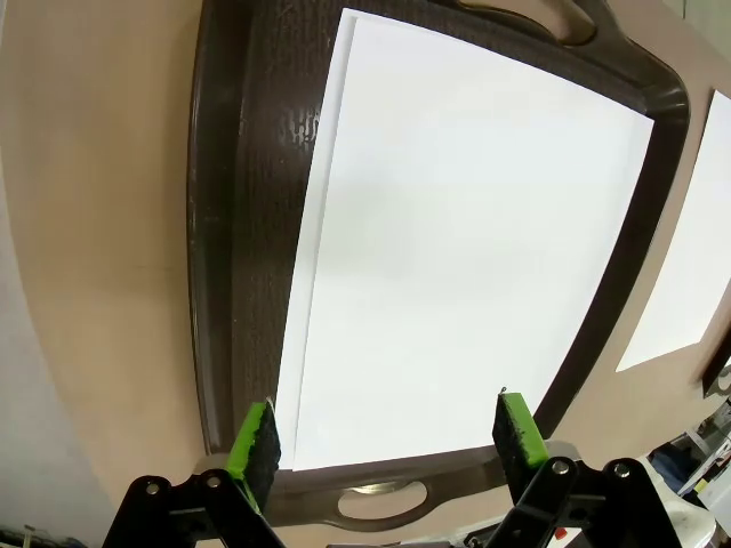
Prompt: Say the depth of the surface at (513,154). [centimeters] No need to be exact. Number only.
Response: 21

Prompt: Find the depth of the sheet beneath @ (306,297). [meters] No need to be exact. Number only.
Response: 0.22

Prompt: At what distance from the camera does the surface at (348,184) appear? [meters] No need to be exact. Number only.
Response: 0.19

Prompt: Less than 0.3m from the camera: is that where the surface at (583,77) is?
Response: yep

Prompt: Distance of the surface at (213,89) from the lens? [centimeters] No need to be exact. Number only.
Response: 14

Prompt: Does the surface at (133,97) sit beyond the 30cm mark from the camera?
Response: nope

